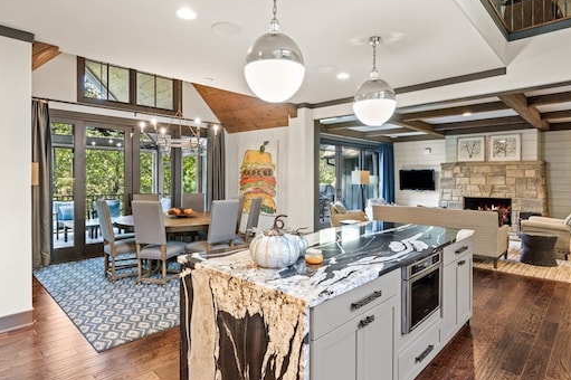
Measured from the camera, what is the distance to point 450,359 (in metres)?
2.58

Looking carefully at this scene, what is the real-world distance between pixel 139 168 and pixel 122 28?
3.68 metres

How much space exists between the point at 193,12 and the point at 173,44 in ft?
2.36

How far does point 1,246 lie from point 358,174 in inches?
293

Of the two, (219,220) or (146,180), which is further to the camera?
(146,180)

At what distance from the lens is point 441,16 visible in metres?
2.67

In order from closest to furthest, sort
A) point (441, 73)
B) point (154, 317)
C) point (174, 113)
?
point (154, 317)
point (441, 73)
point (174, 113)

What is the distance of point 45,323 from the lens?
3162 millimetres

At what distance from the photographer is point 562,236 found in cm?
554

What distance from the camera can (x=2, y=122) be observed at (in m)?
2.88

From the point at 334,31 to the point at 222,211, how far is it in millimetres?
2552

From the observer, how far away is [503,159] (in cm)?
840

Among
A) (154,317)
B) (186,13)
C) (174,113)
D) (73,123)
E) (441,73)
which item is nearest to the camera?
(186,13)

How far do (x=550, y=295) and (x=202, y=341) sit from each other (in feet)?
13.2

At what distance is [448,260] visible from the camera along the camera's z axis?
8.48 ft

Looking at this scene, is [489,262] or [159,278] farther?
[489,262]

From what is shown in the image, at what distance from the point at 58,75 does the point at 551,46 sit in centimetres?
645

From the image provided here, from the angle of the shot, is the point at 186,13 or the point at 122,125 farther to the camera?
the point at 122,125

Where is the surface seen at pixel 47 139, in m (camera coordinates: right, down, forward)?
(-3.55, -0.76, 5.09)

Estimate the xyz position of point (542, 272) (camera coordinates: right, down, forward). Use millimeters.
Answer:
(3594, 1148, 4862)

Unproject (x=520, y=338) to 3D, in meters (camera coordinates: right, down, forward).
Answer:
(1.96, 1.24, 2.91)

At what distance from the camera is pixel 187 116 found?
6805mm

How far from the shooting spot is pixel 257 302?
1.57 metres
